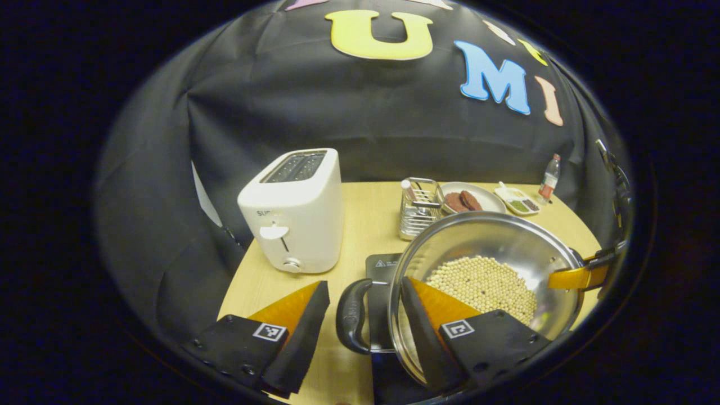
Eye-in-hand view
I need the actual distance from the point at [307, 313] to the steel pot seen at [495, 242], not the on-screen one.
Approx. 23.6 cm.
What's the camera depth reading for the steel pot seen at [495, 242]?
Approx. 18.6 cm.
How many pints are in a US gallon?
8 pints
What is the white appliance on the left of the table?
a toaster
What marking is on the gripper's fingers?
black and white square tags
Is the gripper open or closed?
open
